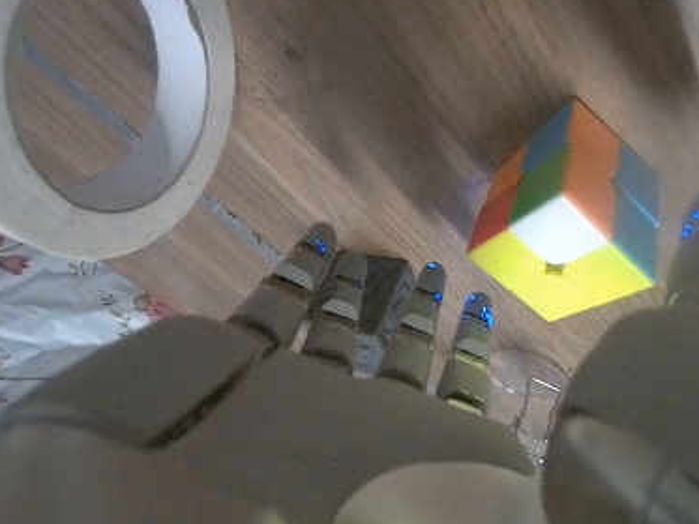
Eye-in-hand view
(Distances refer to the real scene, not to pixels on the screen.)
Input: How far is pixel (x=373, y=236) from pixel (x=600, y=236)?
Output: About 15.4 cm.
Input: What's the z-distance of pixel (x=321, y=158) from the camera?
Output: About 23.0 cm.
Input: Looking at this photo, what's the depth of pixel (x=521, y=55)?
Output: About 14.2 cm.
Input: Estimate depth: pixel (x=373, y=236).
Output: About 26.0 cm.
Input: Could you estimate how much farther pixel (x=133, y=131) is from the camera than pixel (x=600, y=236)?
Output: About 17.3 cm.
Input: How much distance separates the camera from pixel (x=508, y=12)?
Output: About 13.5 cm.
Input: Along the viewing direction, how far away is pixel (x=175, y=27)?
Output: About 18.2 cm.
